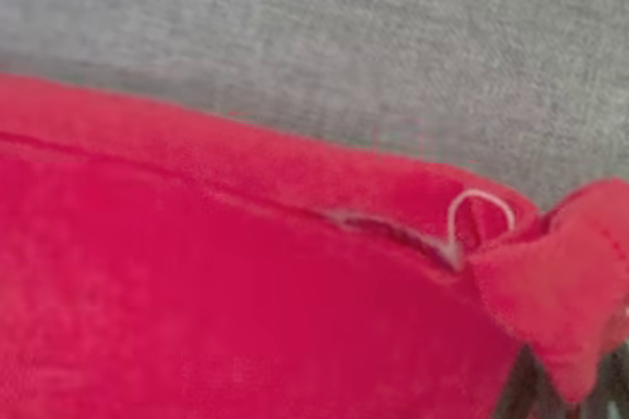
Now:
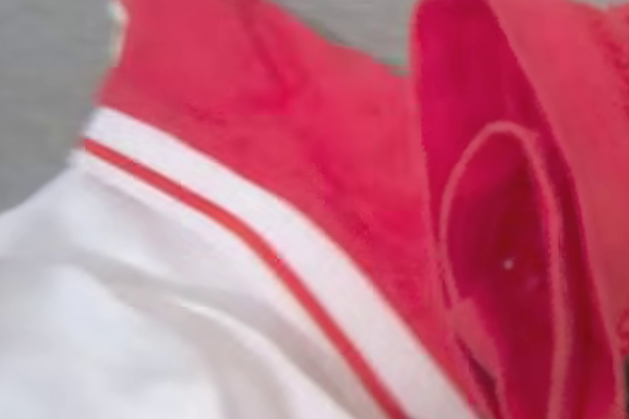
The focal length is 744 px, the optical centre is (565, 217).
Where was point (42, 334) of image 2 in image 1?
out of view
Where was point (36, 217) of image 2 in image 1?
out of view
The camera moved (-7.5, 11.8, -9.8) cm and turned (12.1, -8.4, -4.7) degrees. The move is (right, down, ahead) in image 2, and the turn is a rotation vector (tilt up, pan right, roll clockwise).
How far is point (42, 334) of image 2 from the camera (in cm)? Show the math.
In image 1: out of view, so can't triangulate
Depth by eye ≈ 14.2 cm
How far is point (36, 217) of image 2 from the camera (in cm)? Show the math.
In image 1: out of view, so can't triangulate
Depth by eye ≈ 16.0 cm
